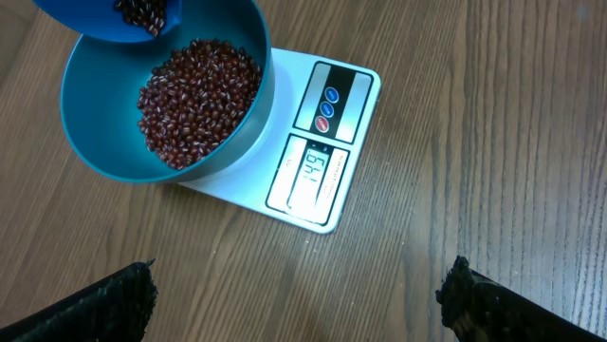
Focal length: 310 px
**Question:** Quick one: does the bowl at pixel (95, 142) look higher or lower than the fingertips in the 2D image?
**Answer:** Higher.

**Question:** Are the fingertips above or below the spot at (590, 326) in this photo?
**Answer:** Above.

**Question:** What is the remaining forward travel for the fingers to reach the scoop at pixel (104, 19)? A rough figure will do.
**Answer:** 20 centimetres.

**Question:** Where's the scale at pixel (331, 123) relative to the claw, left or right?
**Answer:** Right.

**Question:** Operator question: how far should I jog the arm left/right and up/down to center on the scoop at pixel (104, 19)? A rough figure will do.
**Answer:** 16 centimetres to the left and 7 centimetres up.

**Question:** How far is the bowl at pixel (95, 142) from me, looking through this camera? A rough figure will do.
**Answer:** 23 centimetres.

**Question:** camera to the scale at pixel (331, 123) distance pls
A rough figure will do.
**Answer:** 27 centimetres.

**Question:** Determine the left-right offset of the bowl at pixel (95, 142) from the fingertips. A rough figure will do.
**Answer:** 16 centimetres to the left.

